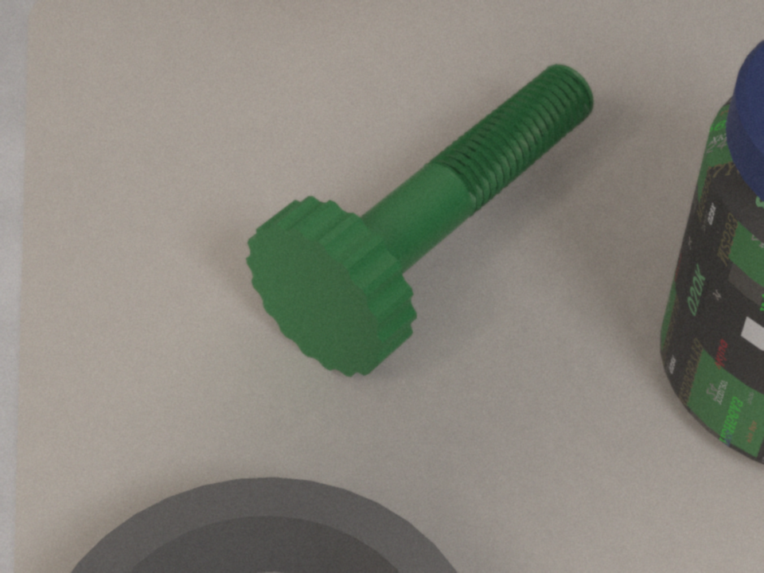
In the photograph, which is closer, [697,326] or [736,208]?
[736,208]

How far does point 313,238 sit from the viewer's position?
374 millimetres

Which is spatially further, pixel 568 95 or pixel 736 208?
pixel 568 95

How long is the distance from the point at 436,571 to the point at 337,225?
0.092 metres

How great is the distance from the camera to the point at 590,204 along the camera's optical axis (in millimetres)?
451

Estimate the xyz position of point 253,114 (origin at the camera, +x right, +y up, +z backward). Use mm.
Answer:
(-41, 55, -476)

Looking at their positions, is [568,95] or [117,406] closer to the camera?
[117,406]

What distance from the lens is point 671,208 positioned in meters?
0.451

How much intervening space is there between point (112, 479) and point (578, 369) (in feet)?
0.419

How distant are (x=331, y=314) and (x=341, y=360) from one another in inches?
0.62

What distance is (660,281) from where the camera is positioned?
43.1cm

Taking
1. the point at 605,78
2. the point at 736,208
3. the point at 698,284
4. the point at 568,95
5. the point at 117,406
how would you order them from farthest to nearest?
the point at 605,78
the point at 568,95
the point at 117,406
the point at 698,284
the point at 736,208

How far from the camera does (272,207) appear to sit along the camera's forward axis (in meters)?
0.447

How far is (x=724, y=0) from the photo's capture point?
524 millimetres

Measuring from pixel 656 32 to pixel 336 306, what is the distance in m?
0.190

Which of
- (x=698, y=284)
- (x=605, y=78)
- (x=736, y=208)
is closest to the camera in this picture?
(x=736, y=208)

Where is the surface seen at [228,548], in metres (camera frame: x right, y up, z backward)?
(-0.036, -0.062, -0.351)

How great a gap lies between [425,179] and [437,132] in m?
0.067

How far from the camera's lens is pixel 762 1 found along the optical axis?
523 millimetres

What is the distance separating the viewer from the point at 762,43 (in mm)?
354

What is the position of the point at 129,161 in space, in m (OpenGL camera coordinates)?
(-0.078, 0.039, -0.460)

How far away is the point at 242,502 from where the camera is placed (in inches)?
13.63

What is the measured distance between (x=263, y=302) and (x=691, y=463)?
0.121 meters
